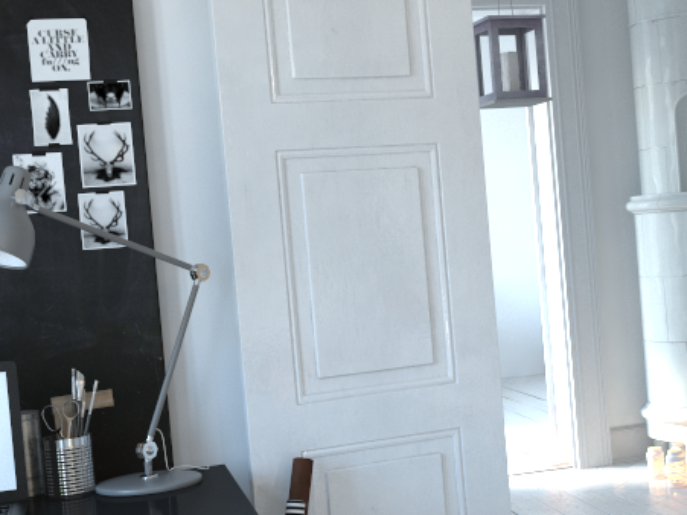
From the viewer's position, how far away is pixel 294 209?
3266 millimetres

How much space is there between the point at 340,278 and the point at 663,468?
344 centimetres

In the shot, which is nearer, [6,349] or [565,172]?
[6,349]

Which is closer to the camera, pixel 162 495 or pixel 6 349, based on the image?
pixel 162 495

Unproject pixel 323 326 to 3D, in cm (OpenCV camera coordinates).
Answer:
(-5, 17, 328)

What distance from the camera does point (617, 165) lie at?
678 centimetres

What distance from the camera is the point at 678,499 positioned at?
18.9 feet

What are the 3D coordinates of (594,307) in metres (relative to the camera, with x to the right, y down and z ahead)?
(1.26, 0.25, 6.70)

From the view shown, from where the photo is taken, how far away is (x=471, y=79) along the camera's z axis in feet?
11.2

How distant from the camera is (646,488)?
19.9 feet

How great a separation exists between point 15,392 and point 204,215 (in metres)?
0.69

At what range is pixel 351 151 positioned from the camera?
130 inches

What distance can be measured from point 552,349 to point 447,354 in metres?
3.63

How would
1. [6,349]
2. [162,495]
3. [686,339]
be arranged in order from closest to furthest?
[162,495] → [6,349] → [686,339]

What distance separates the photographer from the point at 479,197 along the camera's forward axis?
342 cm

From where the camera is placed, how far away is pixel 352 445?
330 centimetres

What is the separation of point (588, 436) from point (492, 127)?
4.53m

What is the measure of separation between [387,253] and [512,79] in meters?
1.79

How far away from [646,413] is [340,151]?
369 centimetres

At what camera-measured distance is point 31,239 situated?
2.81 meters

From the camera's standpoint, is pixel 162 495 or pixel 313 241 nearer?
pixel 162 495

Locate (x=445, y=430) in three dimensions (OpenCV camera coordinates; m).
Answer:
(0.26, 0.43, 3.39)

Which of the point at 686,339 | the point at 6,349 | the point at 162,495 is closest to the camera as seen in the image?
the point at 162,495
